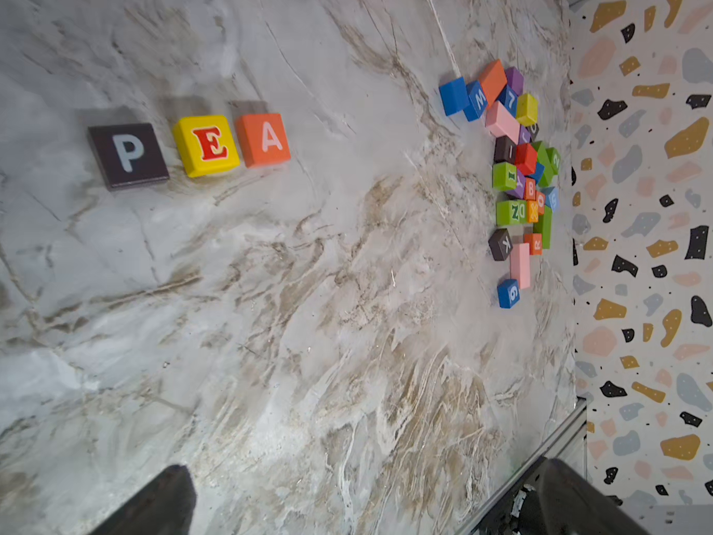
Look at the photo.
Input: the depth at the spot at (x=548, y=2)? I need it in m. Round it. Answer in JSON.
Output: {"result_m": 0.56}
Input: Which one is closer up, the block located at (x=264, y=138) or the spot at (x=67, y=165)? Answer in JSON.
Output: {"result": "spot at (x=67, y=165)"}
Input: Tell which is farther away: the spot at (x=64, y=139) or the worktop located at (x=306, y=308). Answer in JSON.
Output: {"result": "worktop located at (x=306, y=308)"}
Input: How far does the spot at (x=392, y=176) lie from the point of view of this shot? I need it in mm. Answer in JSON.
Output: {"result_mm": 340}
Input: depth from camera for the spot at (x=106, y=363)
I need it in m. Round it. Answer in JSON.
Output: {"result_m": 0.20}
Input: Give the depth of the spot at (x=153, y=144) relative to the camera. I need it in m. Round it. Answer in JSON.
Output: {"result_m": 0.20}
